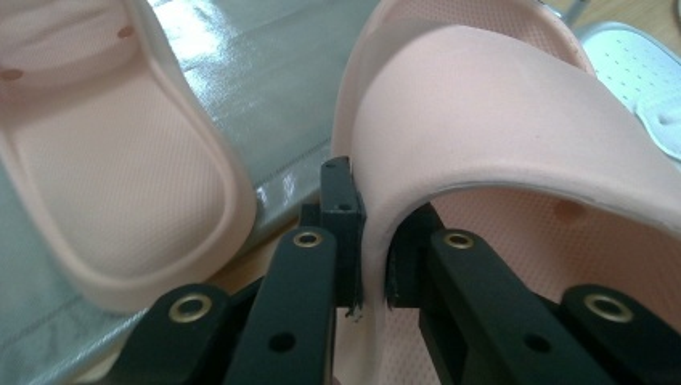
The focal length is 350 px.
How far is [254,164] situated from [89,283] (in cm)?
9.6

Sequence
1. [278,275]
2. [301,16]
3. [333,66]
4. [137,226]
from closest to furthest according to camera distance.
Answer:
[278,275], [137,226], [333,66], [301,16]

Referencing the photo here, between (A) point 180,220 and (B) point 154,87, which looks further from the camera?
(B) point 154,87

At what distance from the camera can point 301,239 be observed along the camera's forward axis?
0.251ft

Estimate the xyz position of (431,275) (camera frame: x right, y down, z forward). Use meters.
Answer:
(0.019, 0.017, 0.072)

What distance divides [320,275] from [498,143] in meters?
0.048

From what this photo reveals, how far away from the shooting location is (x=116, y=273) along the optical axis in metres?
0.135

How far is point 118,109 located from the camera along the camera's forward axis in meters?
0.175

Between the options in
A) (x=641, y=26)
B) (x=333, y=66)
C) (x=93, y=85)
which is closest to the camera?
(x=93, y=85)

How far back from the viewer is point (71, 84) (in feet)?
0.599

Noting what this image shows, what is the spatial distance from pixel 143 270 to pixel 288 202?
7.5 cm

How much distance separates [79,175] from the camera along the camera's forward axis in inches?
6.04

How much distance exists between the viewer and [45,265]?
6.46 inches

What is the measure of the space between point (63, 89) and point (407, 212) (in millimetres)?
197

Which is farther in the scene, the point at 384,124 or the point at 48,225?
the point at 48,225

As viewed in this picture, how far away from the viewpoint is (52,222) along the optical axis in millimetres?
143

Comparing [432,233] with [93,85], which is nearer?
[432,233]

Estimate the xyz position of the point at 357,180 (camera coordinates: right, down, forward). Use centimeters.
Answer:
(0.5, -0.3, 9.7)

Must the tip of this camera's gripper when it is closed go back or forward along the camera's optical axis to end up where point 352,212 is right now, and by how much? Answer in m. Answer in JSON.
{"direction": "back", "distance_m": 0.027}

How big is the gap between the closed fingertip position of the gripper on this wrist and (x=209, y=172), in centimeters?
8.4

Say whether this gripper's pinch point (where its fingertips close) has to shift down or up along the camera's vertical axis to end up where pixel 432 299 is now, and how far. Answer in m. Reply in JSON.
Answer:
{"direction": "down", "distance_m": 0.028}

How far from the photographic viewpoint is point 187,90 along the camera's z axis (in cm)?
18.6

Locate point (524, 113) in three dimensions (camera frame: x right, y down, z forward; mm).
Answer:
(44, -19, 83)

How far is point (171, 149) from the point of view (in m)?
0.164

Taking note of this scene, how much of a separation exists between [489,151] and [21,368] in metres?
0.195

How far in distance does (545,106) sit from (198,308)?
0.090 m

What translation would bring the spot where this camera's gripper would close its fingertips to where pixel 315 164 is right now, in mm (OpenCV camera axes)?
(-19, -12, 94)
